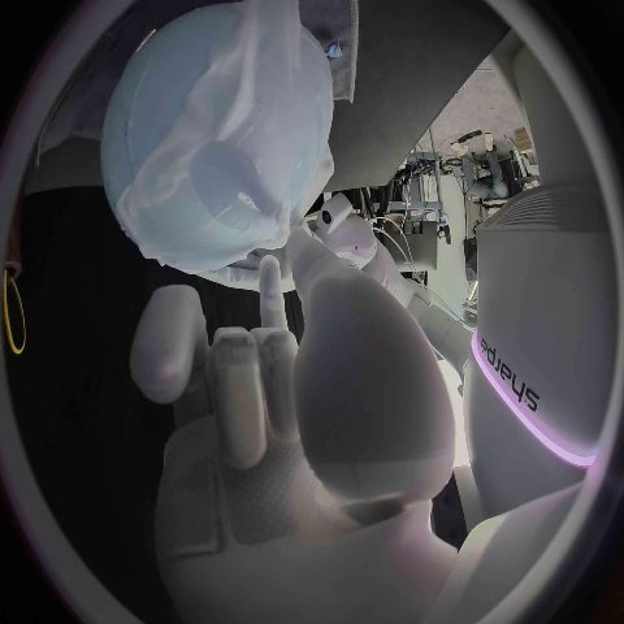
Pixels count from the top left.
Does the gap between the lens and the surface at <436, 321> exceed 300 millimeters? yes
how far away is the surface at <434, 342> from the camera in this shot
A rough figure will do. 370 millimeters
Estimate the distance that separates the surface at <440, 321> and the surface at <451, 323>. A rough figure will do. 34 millimeters
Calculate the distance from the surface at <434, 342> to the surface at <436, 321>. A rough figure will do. 43 millimeters
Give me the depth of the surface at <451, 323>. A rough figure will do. 359 millimeters
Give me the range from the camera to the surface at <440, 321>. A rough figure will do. 372 millimeters
